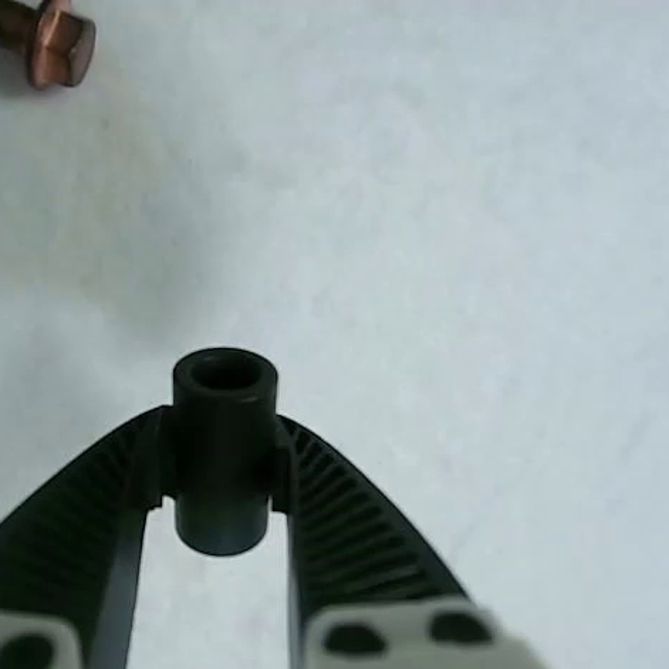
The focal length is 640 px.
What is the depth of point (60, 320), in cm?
15.3
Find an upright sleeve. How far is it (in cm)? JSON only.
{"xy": [226, 404], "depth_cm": 11.1}
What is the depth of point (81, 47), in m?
0.134
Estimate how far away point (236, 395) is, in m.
0.112
